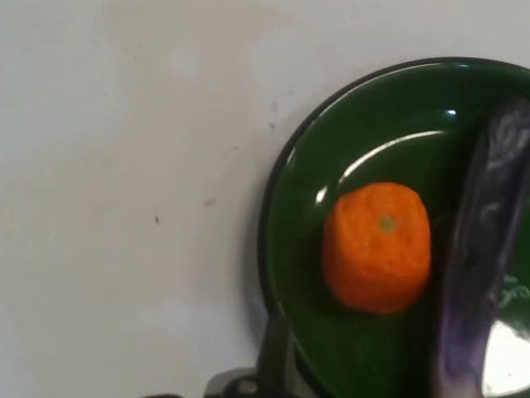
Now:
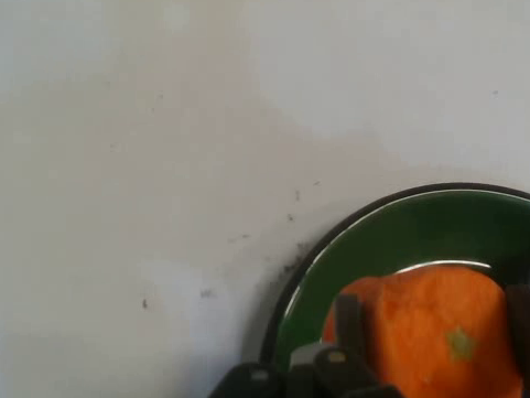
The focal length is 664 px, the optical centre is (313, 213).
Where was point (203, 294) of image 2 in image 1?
[206, 204]
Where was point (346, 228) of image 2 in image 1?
[318, 117]
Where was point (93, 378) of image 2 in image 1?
[124, 285]
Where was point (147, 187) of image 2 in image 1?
[140, 123]
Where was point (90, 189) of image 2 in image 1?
[92, 132]
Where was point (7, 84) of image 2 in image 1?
[4, 59]
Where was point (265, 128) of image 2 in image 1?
[235, 53]
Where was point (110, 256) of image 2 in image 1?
[120, 185]
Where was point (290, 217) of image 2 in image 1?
[271, 125]
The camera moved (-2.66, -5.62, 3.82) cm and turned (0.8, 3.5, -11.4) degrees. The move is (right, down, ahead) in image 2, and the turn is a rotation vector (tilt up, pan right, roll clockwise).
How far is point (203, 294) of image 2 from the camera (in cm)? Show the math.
Match in image 1: (206, 204)
Lens distortion: small
Without the rotation = (206, 204) rotated by (-0.8, -3.5, 11.4) degrees = (167, 188)
Disparity in y = 188 − 294 = -106 px
Pixels from centre = 188 − 213 = -25 px
Depth = (focal length × move down − pixels from centre × move ahead) ÷ disparity = (664 × (-5.62) − (-25) × 3.82) ÷ (-106) = (-3731.68 − (-95.5)) ÷ (-106) = -3636.18 ÷ (-106) = 34.3 cm
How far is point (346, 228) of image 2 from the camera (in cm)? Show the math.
Match in image 1: (318, 117)
Lens distortion: small
Without the rotation = (318, 117) rotated by (-0.8, -3.5, 11.4) degrees = (296, 125)
Disparity in y = 125 − 228 = -103 px
Pixels from centre = 125 − 213 = -88 px
Depth = (focal length × move down − pixels from centre × move ahead) ÷ disparity = (664 × (-5.62) − (-88) × 3.82) ÷ (-103) = (-3731.68 − (-336.16)) ÷ (-103) = -3395.52 ÷ (-103) = 33.0 cm
